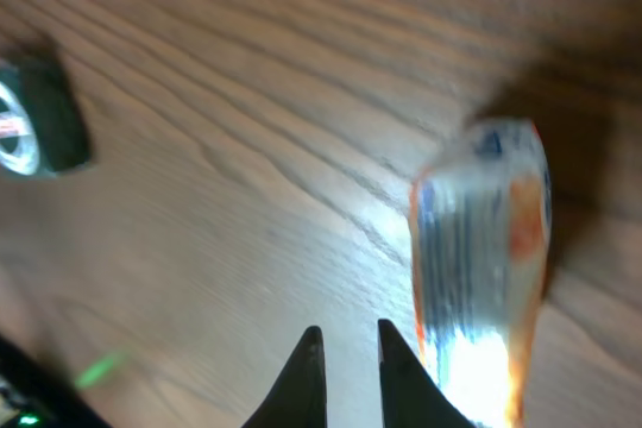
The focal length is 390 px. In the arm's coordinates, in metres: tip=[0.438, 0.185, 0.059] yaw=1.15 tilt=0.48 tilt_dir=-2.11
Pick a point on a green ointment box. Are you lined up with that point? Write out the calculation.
Green ointment box: pixel (23, 107)
Where the gripper would land: (418, 245)
Error right in the image: about -0.214 m
Error up in the image: about 0.045 m
Image right, in the arm's axes = (cos(yaw), sin(yaw)) = (cos(1.15), sin(1.15)) = (0.408, 0.913)
Image up, in the arm's axes = (-sin(yaw), cos(yaw)) = (-0.913, 0.408)
Move = error right * image right + error up * image up = -0.214 * (0.408, 0.913) + 0.045 * (-0.913, 0.408) = (-0.128, -0.177) m
New position = tip + move = (0.438, 0.185) + (-0.128, -0.177) = (0.310, 0.008) m
Length of the move = sqrt((-0.128)^2 + (-0.177)^2) = 0.218 m
Lined up (within 0.02 m)? 0.218 >= 0.02, so no
